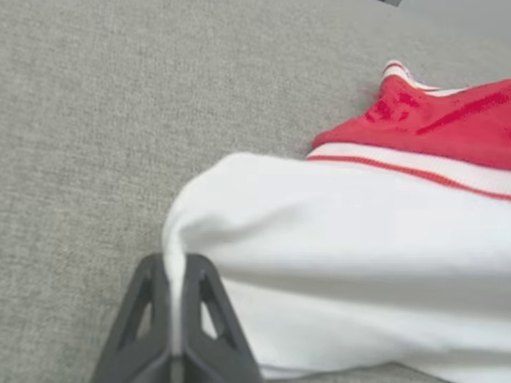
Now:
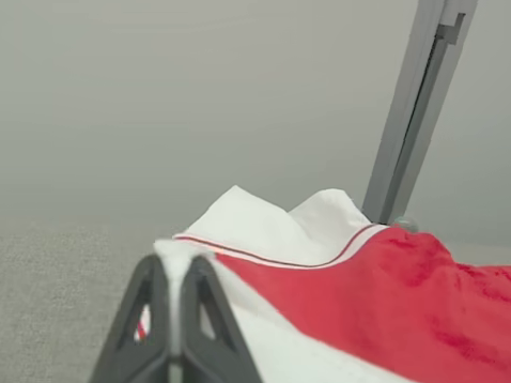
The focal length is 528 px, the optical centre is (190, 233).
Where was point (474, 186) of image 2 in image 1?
[469, 4]
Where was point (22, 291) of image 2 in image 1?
out of view
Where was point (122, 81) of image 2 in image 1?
out of view
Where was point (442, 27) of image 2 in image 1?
out of view
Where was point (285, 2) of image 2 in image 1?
out of view
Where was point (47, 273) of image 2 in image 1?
out of view
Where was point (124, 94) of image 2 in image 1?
out of view
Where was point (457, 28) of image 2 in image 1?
out of view
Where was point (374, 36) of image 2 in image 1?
out of view
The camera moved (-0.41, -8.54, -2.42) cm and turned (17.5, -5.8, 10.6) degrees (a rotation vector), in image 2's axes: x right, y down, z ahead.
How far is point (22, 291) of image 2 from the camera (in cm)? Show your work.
In image 1: out of view, so can't triangulate
Depth ~ 31.6 cm
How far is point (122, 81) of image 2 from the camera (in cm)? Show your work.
In image 1: out of view, so can't triangulate
Depth ~ 63.1 cm
